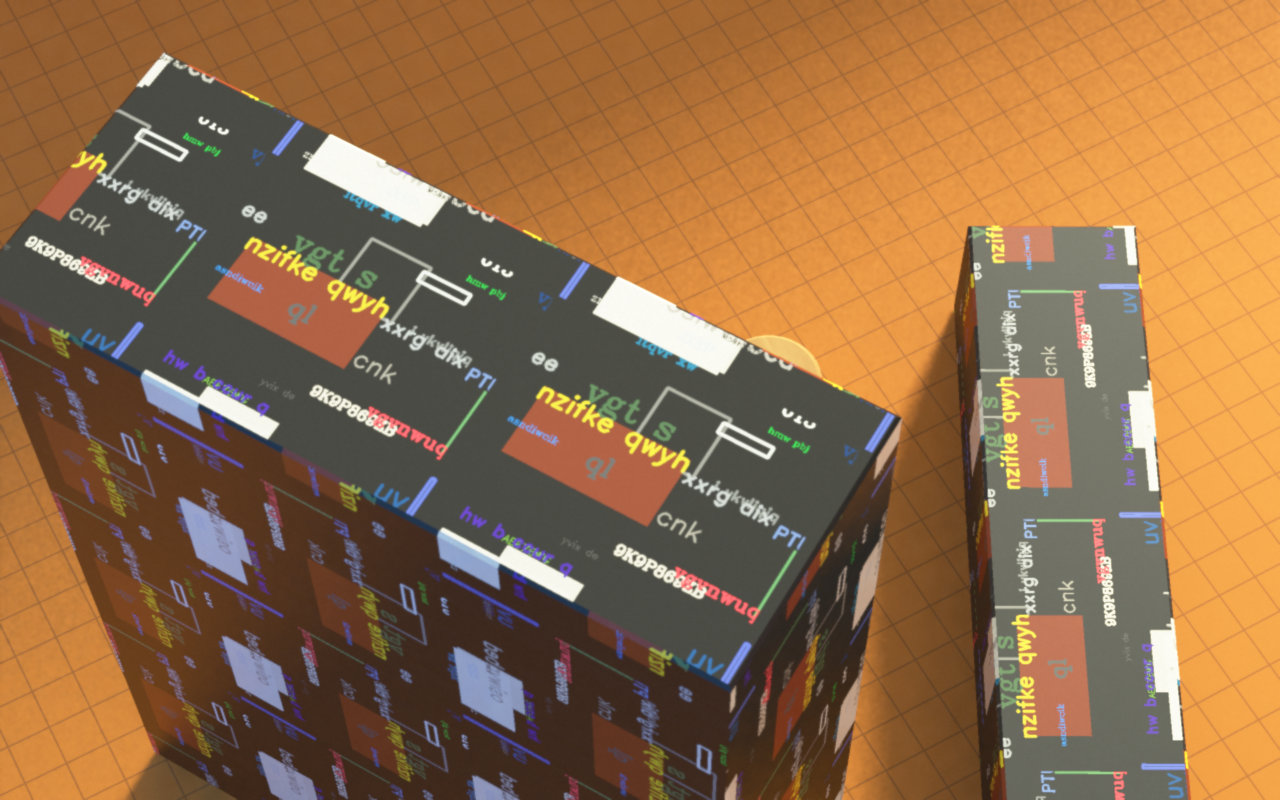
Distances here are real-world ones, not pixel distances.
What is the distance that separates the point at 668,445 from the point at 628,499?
1.2cm

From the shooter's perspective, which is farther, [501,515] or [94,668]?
[94,668]

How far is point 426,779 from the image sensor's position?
56.9 cm

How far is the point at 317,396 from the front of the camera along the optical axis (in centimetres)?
47.4

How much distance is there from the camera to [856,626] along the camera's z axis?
52.9 centimetres

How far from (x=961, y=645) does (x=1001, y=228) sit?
104 millimetres

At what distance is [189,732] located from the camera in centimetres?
63.6

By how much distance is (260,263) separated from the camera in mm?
487

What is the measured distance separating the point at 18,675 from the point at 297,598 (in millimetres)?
179

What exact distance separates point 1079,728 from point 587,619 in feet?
0.68

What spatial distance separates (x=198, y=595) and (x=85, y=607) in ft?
0.47

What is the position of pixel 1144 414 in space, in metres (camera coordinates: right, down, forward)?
(0.121, 0.003, 0.667)

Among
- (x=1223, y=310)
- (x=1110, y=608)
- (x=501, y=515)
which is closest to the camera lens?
(x=501, y=515)

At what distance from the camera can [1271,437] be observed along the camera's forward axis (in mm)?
708

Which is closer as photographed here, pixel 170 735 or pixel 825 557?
pixel 825 557

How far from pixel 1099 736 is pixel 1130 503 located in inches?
2.37

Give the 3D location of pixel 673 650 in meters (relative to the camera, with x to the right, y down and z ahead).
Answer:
(0.005, 0.040, 0.450)

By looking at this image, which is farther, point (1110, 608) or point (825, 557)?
point (1110, 608)

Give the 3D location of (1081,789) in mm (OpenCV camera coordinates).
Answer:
(98, 86, 619)

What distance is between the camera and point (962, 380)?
0.71 meters

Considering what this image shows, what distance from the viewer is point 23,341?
1.617 ft

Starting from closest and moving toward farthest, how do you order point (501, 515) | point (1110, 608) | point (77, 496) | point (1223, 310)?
point (501, 515) → point (77, 496) → point (1110, 608) → point (1223, 310)

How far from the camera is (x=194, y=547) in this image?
53.2cm
